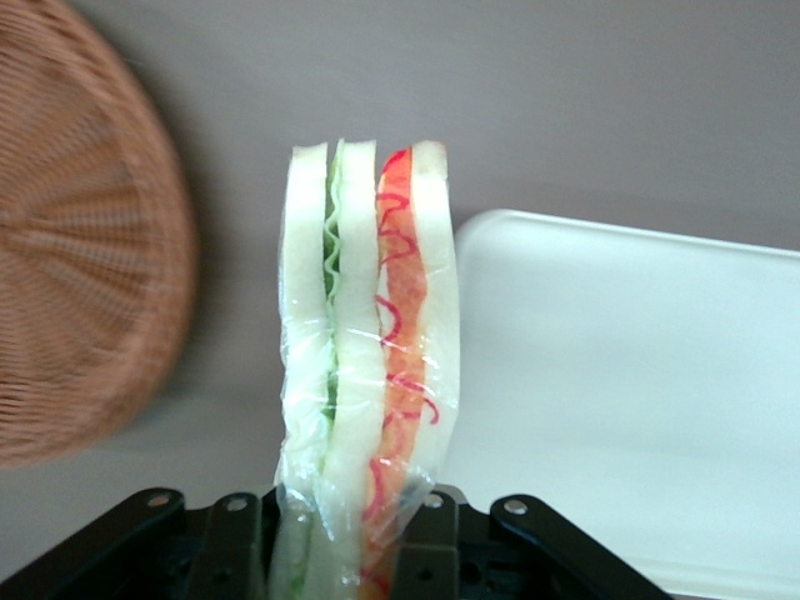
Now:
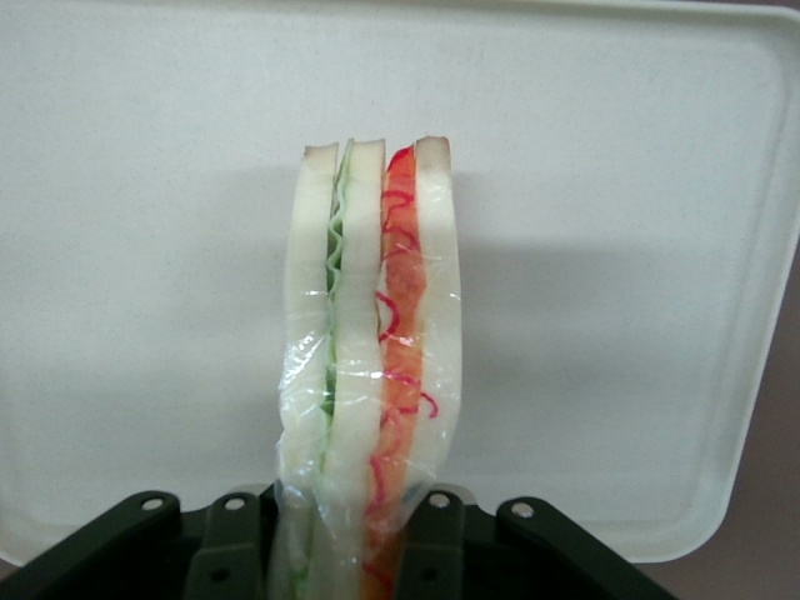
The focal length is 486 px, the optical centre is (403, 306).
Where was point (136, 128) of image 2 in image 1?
[586, 302]
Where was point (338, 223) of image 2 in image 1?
moved
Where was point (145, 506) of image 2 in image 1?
on the gripper
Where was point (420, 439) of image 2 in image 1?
moved
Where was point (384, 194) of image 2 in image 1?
moved
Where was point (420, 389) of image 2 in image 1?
moved
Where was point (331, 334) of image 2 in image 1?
moved
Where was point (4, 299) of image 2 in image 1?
[472, 392]
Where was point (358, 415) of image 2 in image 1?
moved
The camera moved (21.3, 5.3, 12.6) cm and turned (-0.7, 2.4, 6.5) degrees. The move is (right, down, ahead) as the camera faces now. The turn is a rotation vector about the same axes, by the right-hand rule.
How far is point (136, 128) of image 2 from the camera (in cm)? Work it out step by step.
Match in image 1: (586, 302)
Lens distortion: small
Corrected for the turn = (586, 302) rotated by (0.7, -2.4, -6.5) degrees = (561, 277)
Shift in x = 561 − 136 = 425 px
Pixels from centre = 561 − 403 = 158 px
Depth = (focal length × move right − pixels from centre × move ahead) ÷ shift = (486 × 21.3 − 158 × 12.6) ÷ 425 = (10351.8 − 1990.8) ÷ 425 = 8361 ÷ 425 = 19.7 cm
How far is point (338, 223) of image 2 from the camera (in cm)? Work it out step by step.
Match in image 1: it moved, so can't triangulate
Estimated depth ≈ 12.4 cm
